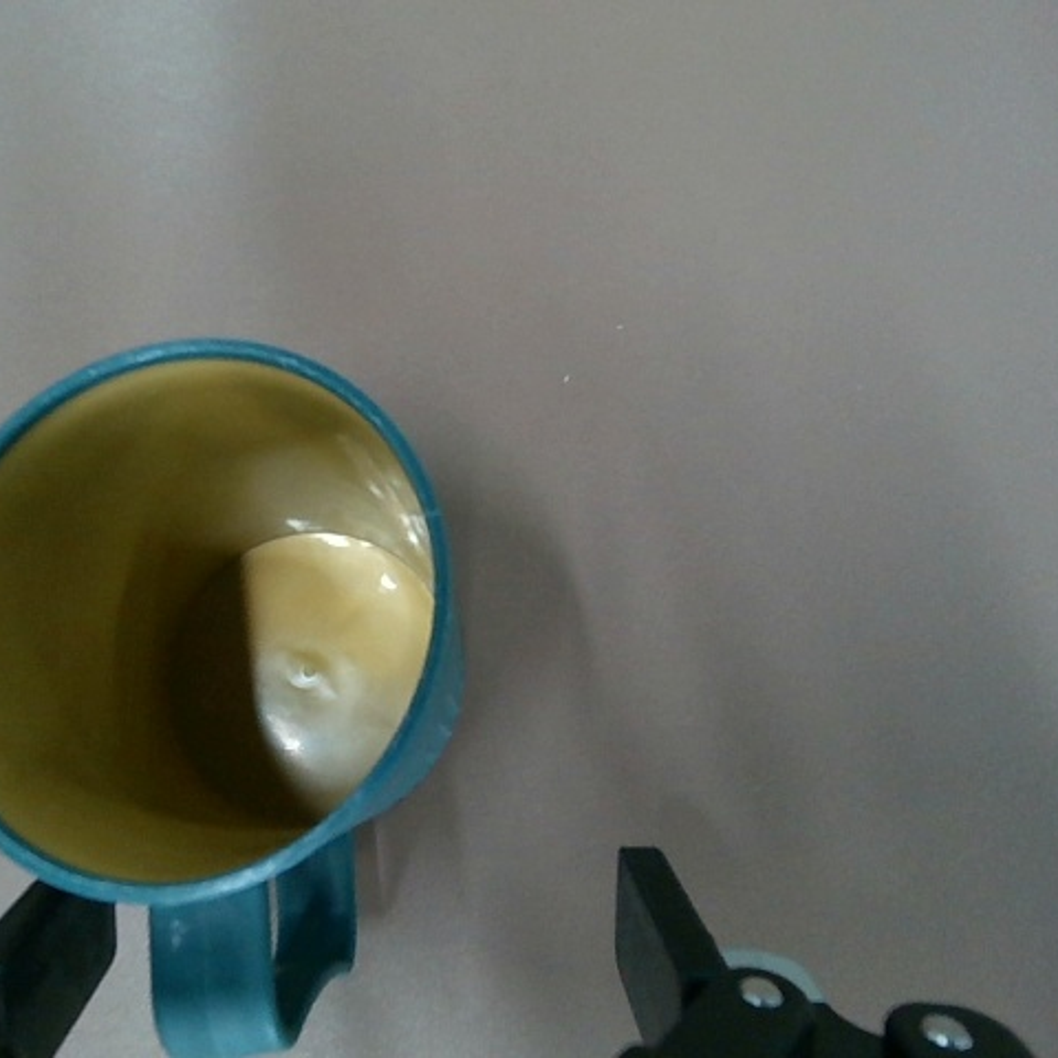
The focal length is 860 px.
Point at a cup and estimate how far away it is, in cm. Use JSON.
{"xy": [184, 640], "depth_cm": 20.2}
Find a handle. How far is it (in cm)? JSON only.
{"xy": [236, 986], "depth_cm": 13.1}
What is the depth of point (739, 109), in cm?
24.7
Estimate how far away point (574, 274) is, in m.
0.24
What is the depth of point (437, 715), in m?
0.16
